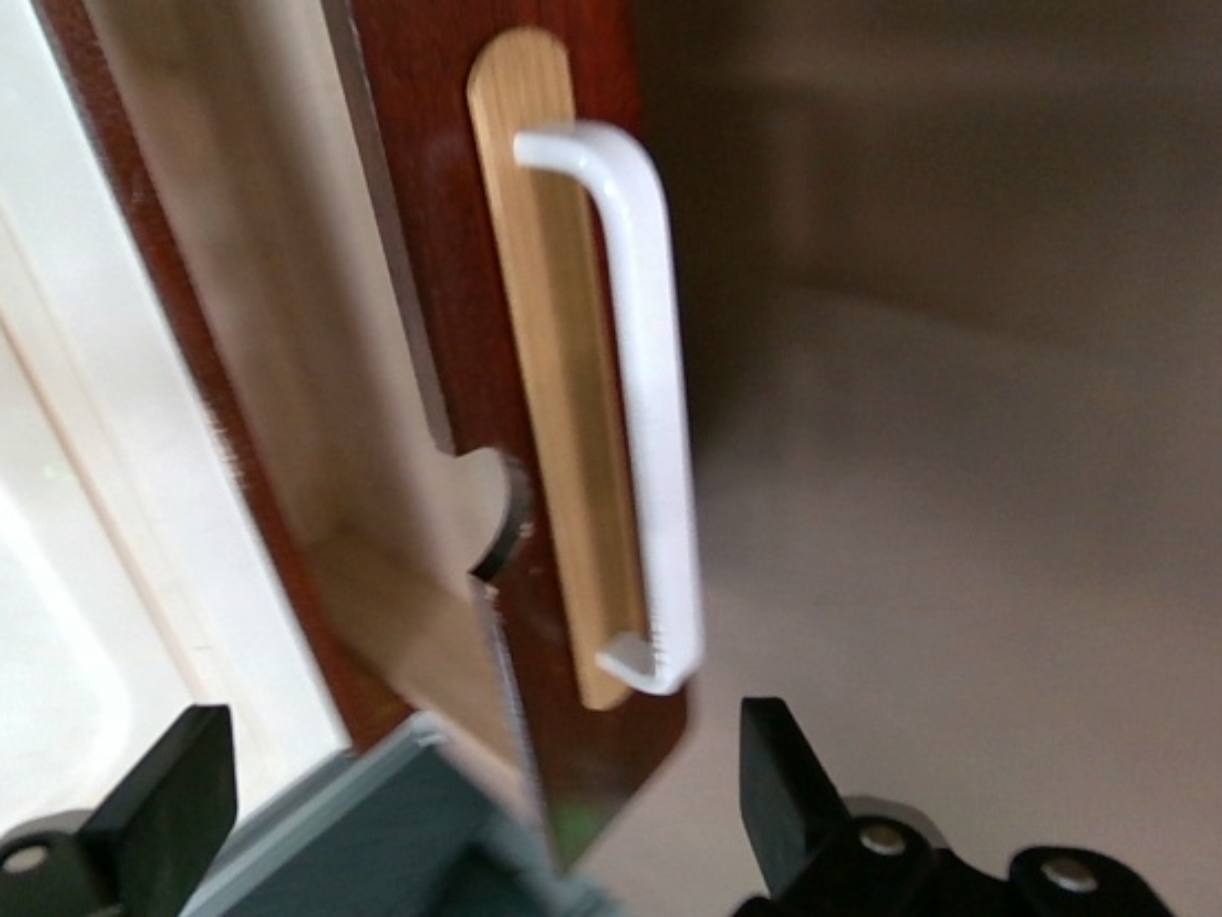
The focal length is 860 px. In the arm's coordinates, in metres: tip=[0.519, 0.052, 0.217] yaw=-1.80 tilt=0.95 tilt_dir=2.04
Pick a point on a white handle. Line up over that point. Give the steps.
White handle: at (598, 153)
Going straight down, the gripper lands at: (1003, 249)
Error right in the image ≈ -0.042 m
Error up in the image ≈ 0.067 m
Image right, in the arm's axes = (cos(yaw), sin(yaw)) = (cos(-1.80), sin(-1.80)) = (-0.227, -0.974)
Image up, in the arm's axes = (-sin(yaw), cos(yaw)) = (0.974, -0.227)
Move = error right * image right + error up * image up = -0.042 * (-0.227, -0.974) + 0.067 * (0.974, -0.227) = (0.075, 0.026) m
Goal = tip + move = (0.519, 0.052) + (0.075, 0.026) = (0.594, 0.078) m
Length of the move = sqrt(0.075^2 + 0.026^2) = 0.079 m
Lined up before moving (within 0.02 m)? 0.079 >= 0.02, so no
